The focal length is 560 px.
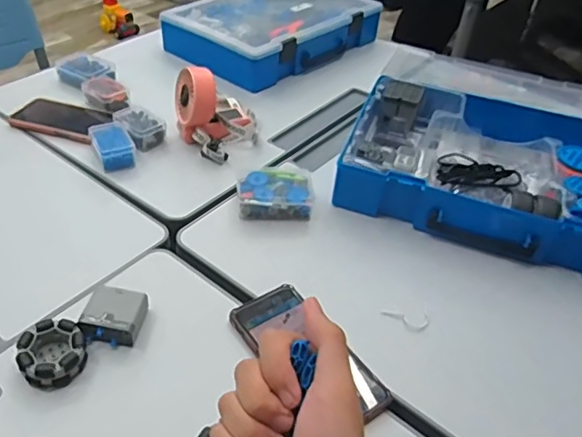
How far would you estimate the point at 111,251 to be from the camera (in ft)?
2.09

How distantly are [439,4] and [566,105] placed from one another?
112.2cm

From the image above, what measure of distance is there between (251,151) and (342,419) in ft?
1.68

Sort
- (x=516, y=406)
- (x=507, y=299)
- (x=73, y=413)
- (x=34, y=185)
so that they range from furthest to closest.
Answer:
1. (x=34, y=185)
2. (x=507, y=299)
3. (x=516, y=406)
4. (x=73, y=413)

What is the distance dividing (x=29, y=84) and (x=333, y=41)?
0.54m

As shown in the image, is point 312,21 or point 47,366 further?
point 312,21

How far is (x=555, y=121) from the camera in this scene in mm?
840

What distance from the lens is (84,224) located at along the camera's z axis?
662 mm

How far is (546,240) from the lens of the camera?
659 millimetres

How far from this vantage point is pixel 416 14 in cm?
210.6

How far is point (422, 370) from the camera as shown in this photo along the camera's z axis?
1.838ft

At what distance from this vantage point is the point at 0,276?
58.4cm

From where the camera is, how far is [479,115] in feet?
2.81

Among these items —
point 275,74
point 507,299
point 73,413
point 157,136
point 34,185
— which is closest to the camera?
point 73,413

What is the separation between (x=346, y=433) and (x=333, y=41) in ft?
2.70

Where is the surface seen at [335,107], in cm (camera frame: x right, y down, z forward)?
(7.5, -19.3, 98.3)

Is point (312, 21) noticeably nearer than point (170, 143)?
No

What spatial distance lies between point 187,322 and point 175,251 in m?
0.10

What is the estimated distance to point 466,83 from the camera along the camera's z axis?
3.357ft

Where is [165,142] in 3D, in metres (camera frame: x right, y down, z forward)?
(-0.185, -0.111, 0.803)

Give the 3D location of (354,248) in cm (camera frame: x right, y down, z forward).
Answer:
(7.2, 3.4, 66.8)

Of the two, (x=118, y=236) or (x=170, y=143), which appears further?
(x=170, y=143)

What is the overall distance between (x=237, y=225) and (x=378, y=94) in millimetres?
306
